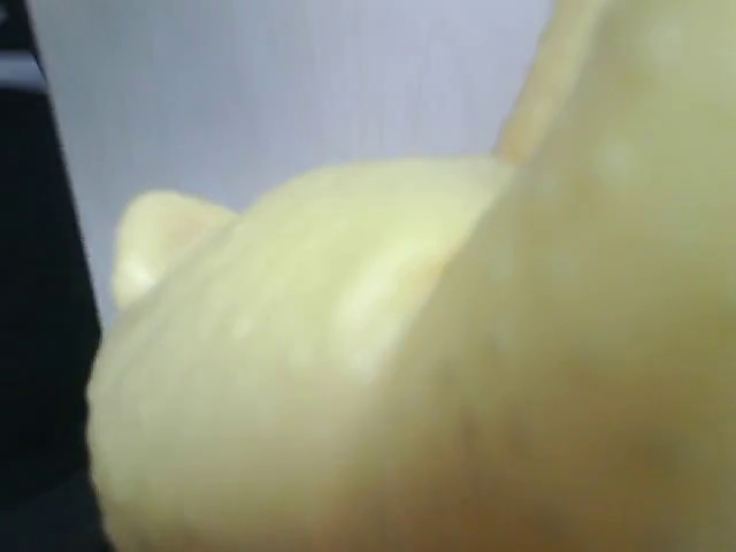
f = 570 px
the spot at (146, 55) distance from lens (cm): 21.0
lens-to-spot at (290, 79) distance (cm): 19.9
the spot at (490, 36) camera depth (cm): 17.6
